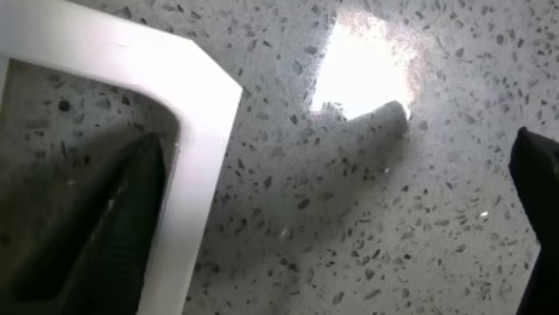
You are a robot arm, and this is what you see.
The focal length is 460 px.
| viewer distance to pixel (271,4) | 13.7 centimeters |
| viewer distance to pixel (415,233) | 16.3 centimeters |
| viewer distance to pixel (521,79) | 15.7 centimeters |
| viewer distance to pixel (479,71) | 15.4 centimeters |
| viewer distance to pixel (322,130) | 14.8 centimeters |
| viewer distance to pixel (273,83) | 14.2 centimeters |
